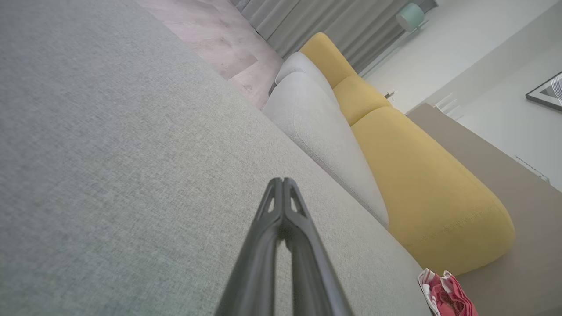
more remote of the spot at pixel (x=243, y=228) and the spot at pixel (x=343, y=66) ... The spot at pixel (x=343, y=66).
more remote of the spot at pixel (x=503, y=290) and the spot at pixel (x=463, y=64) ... The spot at pixel (x=463, y=64).
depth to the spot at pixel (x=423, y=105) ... 1.69 m.
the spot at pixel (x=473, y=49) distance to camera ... 1.64 m.
